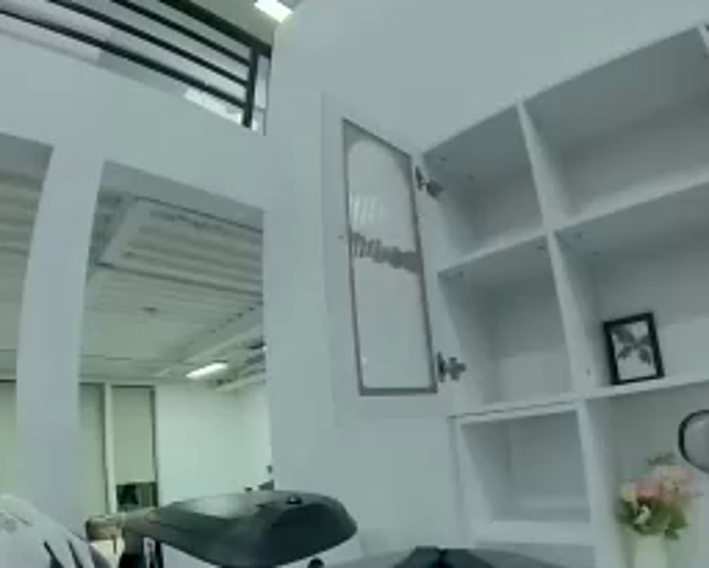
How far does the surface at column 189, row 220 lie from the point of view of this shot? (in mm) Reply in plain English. The camera is 2410 millimetres from the surface at column 189, row 220.
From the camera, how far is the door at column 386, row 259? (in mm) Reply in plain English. Close to 814 millimetres.
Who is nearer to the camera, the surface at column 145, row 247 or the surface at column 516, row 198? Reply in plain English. the surface at column 516, row 198
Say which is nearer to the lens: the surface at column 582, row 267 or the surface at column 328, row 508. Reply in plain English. The surface at column 582, row 267 is closer.
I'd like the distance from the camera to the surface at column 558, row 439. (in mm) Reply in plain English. The camera is 836 millimetres from the surface at column 558, row 439.
